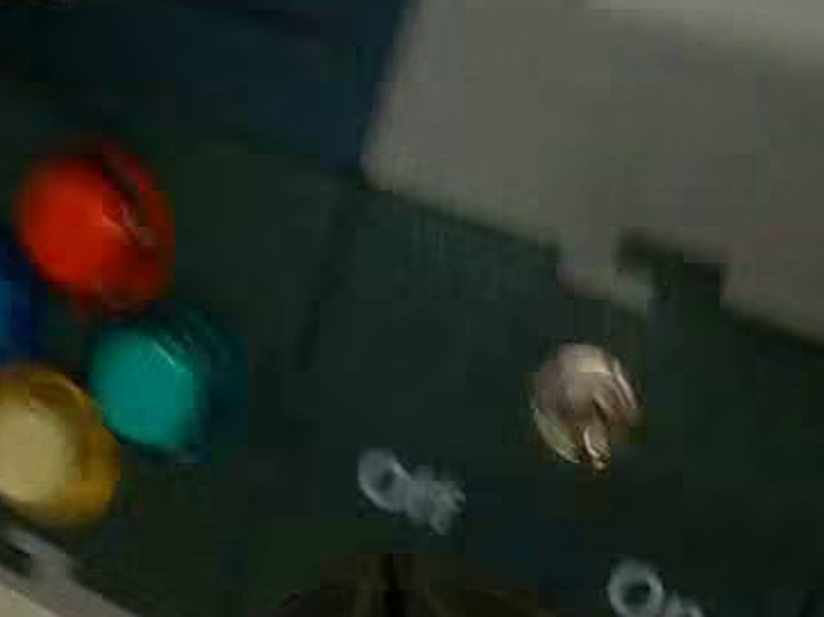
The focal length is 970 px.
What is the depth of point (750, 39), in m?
0.145
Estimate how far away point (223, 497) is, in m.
0.191
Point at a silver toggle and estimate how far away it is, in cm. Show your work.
Position in the image: (579, 404)
Opposite edges: (551, 450), (615, 356)
Span in the image = √((615 - 551)² + (450 - 356)²) = 114 px
Real span ≈ 1.9 cm
Distance = focal length · real span / span in the image = 970 · 1.9 / 114 = 16.2 cm
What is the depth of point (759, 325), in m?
0.150
